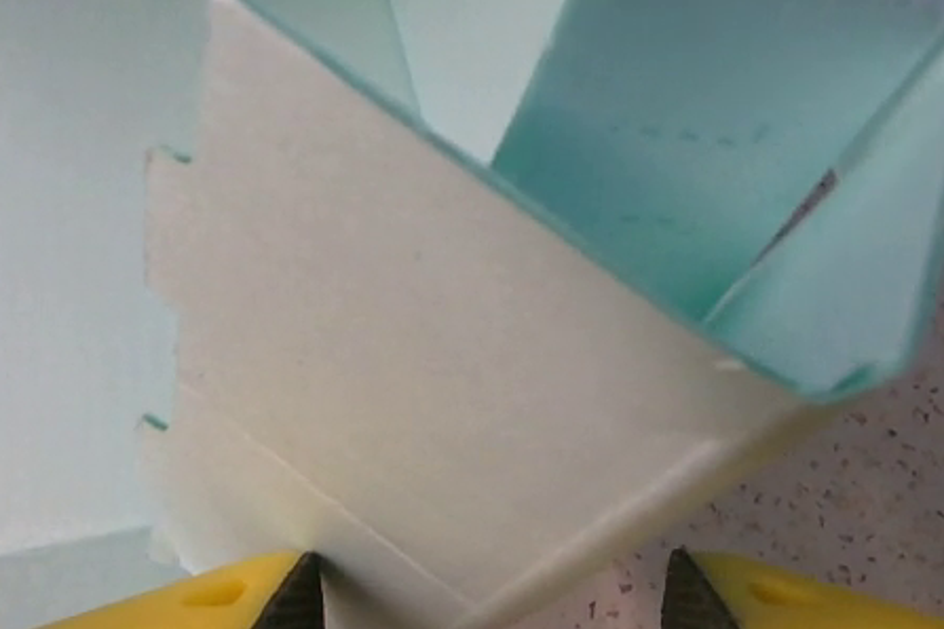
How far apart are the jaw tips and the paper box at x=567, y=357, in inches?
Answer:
1.8
